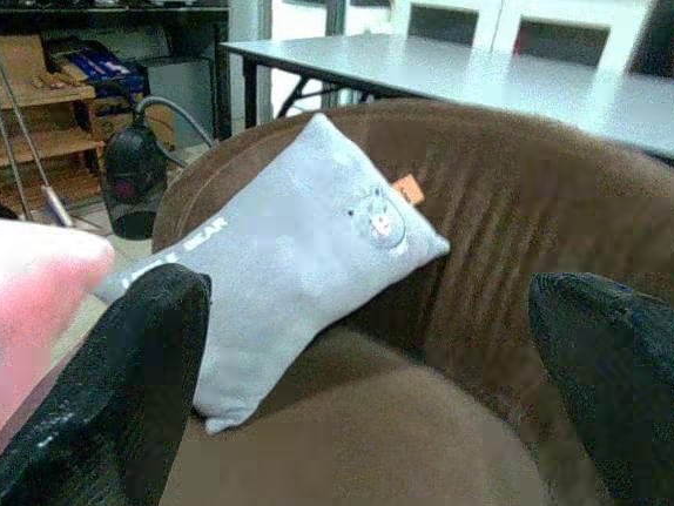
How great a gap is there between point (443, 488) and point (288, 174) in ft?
1.390

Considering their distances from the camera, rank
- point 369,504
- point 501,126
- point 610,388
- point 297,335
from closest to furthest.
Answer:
point 610,388 → point 369,504 → point 297,335 → point 501,126

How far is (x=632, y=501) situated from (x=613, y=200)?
0.578 metres

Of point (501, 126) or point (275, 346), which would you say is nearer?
point (275, 346)

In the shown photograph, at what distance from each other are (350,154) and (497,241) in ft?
0.748

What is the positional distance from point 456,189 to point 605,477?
0.619 metres

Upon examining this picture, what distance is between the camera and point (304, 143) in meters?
0.660

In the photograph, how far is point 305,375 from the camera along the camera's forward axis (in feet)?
2.191

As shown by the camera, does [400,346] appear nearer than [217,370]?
No

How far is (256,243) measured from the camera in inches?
22.97

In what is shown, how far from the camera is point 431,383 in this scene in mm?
695

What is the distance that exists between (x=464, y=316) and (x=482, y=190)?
0.175 meters

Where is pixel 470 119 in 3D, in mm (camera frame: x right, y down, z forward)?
(196, -197, 701)

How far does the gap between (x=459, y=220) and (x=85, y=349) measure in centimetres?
63.7

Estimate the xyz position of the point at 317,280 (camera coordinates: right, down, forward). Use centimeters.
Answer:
(-2.4, 3.4, 58.6)

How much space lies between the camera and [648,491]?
70 millimetres

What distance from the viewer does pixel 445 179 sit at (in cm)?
68.4

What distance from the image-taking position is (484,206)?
65.2 centimetres

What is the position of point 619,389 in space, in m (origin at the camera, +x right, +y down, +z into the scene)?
(0.044, 0.021, 0.074)

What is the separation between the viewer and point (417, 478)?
55.1 cm

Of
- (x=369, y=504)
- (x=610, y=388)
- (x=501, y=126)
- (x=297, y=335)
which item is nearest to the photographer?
(x=610, y=388)

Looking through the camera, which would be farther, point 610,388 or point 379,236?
point 379,236

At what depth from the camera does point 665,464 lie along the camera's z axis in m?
0.066
